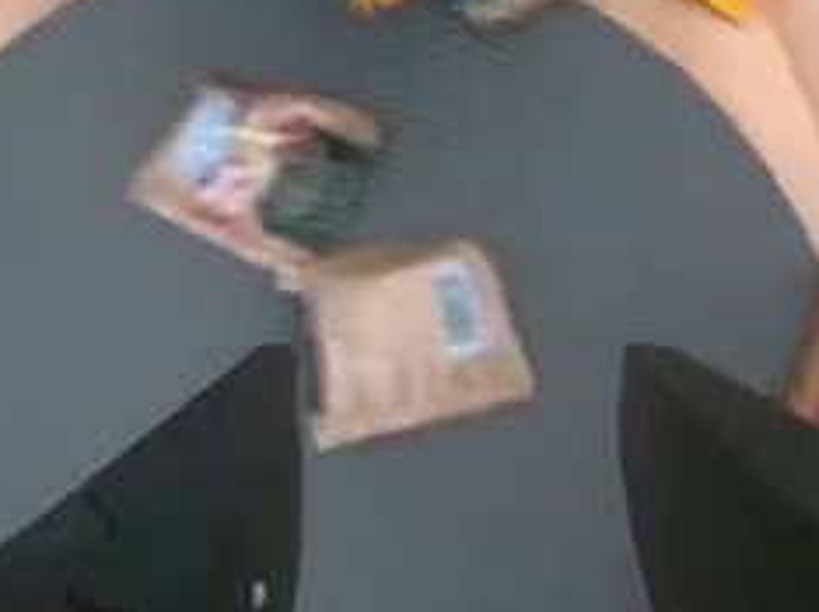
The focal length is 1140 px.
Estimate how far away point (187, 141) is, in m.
0.418
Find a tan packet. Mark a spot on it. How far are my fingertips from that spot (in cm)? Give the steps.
Where the fingertips would meet: at (474, 391), depth ≈ 10.9 cm
Tan packet: at (425, 361), depth ≈ 37.4 cm
Ahead = object depth − fingertip depth = 37.4 − 10.9 = 26.5 cm
Right of the fingertips ≈ 0.9 cm
Down from the fingertips ≈ 3.5 cm
Total distance = √(ahead² + right² + down²) = √(26.5² + 0.9² + 3.5²) = 26.7 cm
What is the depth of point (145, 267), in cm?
40.9
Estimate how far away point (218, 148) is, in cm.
41.4
